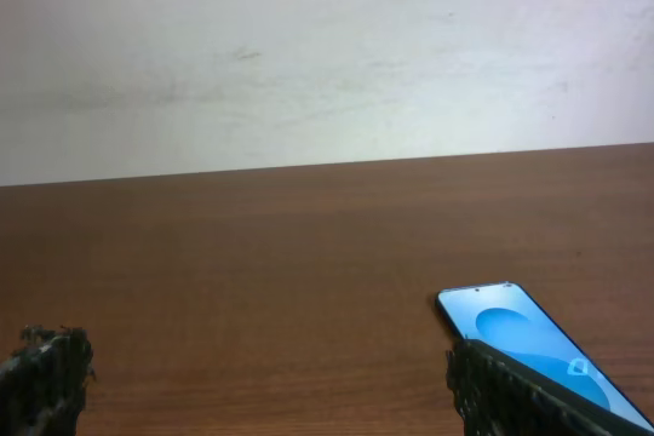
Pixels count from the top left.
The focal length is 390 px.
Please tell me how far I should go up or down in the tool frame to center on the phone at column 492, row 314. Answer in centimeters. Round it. The gripper should go 14 centimeters down.
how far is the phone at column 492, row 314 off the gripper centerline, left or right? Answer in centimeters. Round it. Maybe 17 centimeters to the right.
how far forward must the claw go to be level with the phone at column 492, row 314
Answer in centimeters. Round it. I'd say 18 centimeters.
